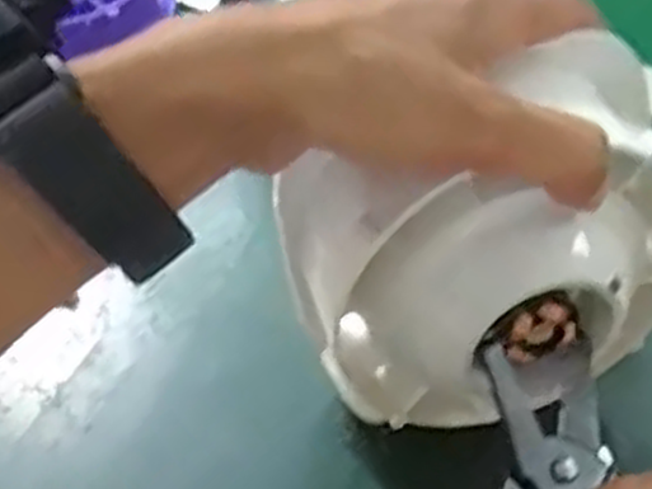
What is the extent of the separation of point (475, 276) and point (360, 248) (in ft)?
0.123

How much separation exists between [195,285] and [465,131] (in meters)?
0.199

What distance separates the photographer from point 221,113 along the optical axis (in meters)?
0.257

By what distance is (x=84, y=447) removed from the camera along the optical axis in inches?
15.68

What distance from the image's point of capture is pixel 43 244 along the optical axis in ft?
0.835

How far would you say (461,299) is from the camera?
0.315 meters

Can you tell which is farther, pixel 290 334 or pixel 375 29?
pixel 290 334

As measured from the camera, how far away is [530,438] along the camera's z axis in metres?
0.311

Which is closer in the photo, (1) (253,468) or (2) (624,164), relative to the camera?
(2) (624,164)

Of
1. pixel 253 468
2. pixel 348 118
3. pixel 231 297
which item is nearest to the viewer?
pixel 348 118

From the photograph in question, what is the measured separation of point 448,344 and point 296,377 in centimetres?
10.5

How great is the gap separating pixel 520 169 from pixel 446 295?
5.1 centimetres

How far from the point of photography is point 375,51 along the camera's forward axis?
26.6cm

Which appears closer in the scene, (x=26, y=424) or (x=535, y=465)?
(x=535, y=465)

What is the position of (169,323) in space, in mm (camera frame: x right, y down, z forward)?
(-66, 34, 433)

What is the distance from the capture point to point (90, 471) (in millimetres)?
391

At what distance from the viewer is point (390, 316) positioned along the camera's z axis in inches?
12.64

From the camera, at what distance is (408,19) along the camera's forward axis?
0.274m

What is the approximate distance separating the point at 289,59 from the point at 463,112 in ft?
0.163

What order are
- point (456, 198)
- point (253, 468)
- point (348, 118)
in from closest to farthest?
1. point (348, 118)
2. point (456, 198)
3. point (253, 468)

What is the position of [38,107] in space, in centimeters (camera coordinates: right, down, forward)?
(-6.8, -3.3, 24.2)

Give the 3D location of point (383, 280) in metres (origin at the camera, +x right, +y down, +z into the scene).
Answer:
(0.018, 0.011, 0.316)

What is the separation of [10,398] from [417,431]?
0.165 metres
